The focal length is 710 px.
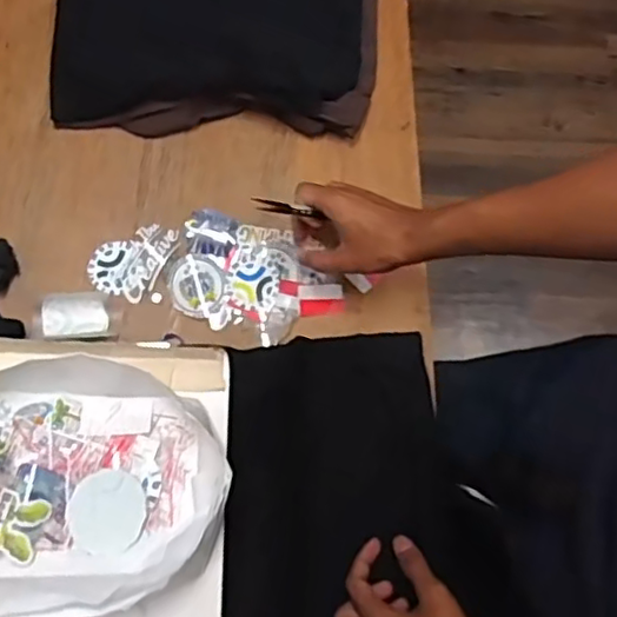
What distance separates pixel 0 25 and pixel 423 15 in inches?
49.21

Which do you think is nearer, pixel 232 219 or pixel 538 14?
pixel 232 219

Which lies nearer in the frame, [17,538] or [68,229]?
[17,538]

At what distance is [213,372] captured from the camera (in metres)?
0.541

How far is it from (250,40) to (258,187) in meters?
0.156

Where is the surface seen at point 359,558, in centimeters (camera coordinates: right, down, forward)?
(4.4, 22.1, 66.4)

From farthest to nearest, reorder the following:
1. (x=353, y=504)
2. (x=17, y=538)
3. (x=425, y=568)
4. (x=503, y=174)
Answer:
(x=503, y=174), (x=353, y=504), (x=425, y=568), (x=17, y=538)

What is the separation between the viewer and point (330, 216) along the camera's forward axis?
649 mm

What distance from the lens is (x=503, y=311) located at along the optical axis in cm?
157.1

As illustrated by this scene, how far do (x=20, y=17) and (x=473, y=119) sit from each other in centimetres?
119.0

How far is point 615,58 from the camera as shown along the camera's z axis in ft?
5.897

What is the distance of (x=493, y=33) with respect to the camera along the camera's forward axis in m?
1.762

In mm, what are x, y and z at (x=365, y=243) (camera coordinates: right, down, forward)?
(50, -59, 636)

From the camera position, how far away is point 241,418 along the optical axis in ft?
2.285

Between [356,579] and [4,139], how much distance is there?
55.8 cm

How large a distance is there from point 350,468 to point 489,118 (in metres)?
1.234

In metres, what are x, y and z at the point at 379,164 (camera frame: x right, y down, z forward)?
(0.076, -0.158, 0.769)

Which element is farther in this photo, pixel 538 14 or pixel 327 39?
pixel 538 14

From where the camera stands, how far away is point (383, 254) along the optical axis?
632mm

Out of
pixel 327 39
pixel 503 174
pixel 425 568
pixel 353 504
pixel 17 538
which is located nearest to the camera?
pixel 17 538

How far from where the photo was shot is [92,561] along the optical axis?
19.28 inches

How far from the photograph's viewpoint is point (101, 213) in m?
0.719

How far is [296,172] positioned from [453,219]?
0.759ft
